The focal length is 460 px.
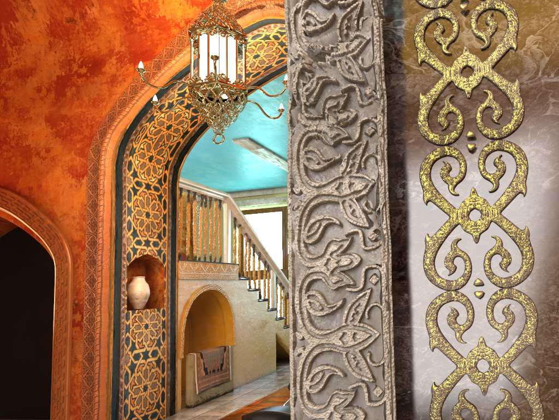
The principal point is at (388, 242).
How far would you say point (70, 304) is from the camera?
200 inches

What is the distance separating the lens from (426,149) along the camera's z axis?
1121 mm

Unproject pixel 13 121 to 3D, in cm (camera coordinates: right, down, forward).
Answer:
(-448, -144, 549)

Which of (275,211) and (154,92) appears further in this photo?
(275,211)

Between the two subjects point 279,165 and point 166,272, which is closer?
point 166,272

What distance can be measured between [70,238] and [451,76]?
5.52 m

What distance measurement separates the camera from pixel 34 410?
6041 millimetres

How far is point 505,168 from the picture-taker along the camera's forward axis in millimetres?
1072

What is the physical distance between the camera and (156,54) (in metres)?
5.14

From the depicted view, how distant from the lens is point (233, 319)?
7.38 meters

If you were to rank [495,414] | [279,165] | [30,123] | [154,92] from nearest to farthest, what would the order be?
[495,414]
[154,92]
[30,123]
[279,165]

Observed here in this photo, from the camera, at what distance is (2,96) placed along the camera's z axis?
5.55 metres

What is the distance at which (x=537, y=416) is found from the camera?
3.31ft

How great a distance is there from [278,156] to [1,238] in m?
5.02

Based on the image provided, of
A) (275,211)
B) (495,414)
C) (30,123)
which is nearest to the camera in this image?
(495,414)

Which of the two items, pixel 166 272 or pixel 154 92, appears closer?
pixel 154 92

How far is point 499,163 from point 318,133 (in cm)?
43

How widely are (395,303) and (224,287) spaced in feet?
21.9

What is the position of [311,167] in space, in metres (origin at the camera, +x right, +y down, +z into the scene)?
(-0.19, -0.17, 1.06)

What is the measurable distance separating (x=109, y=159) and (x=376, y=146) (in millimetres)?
5164

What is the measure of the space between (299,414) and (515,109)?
0.84 m

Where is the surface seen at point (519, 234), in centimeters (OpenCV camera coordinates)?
(29, -2, 105)

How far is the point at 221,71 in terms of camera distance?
370cm
